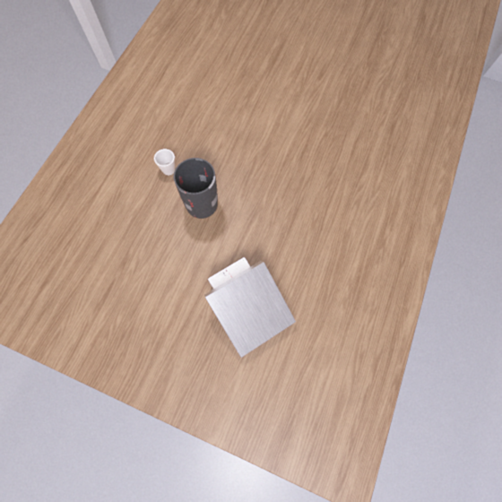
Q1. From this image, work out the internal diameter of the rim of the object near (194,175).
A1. About 0.079 m.

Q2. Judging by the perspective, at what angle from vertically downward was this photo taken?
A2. About 19°.

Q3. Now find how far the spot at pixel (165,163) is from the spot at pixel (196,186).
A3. About 0.109 m.

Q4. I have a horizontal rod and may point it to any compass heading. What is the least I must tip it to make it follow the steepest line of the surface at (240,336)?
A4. About 27°.

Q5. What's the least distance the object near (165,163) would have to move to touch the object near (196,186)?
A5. About 0.062 m.

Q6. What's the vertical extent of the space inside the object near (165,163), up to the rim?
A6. About 0.044 m.

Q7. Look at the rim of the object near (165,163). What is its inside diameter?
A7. About 0.042 m.

